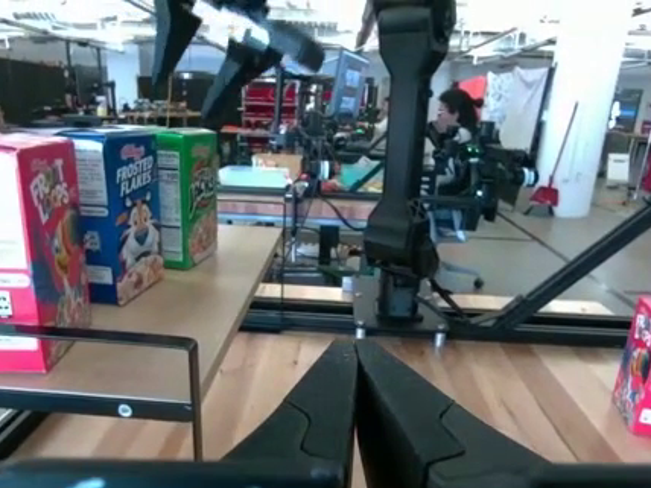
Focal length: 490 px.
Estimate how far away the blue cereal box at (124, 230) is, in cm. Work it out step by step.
Physical span: about 12.5 cm
Edges: (106, 128), (136, 295)
Span in the image = sqrt((136 - 106)^2 + (295 - 128)^2) = 170 px
Distance from the camera = focal length * physical span / span in the image = 490 * 12.5 / 170 = 36.0 cm
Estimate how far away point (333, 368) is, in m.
0.087
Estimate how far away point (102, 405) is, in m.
0.253
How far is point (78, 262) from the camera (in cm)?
30.7
